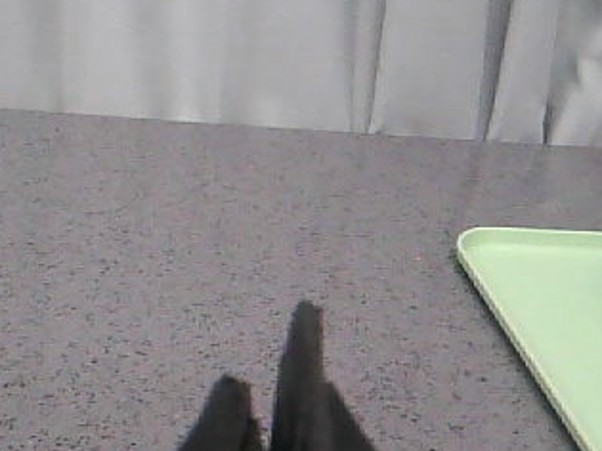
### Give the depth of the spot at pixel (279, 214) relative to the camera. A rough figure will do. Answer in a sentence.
The spot at pixel (279, 214) appears at a camera distance of 25 inches.

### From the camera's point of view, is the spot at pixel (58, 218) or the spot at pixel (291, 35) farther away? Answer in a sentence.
Out of the spot at pixel (291, 35) and the spot at pixel (58, 218), the one further from the camera is the spot at pixel (291, 35).

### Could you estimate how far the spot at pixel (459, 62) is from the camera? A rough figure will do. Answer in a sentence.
From the lens, the spot at pixel (459, 62) is about 31 inches away.

